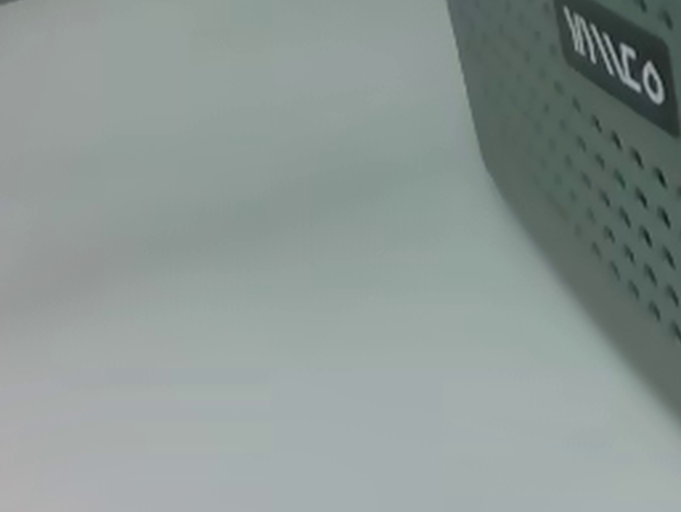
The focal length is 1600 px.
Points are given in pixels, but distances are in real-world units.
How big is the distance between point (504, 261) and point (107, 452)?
12.3cm

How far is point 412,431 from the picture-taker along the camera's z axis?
0.410 m

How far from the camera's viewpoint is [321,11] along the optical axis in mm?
632

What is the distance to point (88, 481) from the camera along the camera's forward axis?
1.388 ft

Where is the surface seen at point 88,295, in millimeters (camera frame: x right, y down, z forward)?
(-76, 12, 496)

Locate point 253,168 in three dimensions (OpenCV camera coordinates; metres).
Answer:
(-0.029, -0.029, 0.540)

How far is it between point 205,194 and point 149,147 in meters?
0.047

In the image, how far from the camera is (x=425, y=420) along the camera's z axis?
0.412 metres

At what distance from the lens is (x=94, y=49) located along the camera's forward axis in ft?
2.127

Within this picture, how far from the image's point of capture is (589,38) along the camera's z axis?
342mm

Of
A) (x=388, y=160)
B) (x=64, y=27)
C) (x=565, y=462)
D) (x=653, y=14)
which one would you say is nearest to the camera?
(x=653, y=14)

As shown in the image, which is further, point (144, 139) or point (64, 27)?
point (64, 27)

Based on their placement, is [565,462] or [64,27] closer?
[565,462]

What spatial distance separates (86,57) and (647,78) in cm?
36.5

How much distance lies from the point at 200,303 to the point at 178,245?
0.036m

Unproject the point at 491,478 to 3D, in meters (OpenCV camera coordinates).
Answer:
(0.036, 0.054, 0.389)

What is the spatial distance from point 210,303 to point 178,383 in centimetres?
3.6

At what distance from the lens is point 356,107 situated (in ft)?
1.838

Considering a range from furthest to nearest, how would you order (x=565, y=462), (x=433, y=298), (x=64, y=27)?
(x=64, y=27)
(x=433, y=298)
(x=565, y=462)

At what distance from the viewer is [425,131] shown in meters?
0.535

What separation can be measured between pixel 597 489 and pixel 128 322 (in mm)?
163

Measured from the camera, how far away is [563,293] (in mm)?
443

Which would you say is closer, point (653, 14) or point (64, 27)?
point (653, 14)
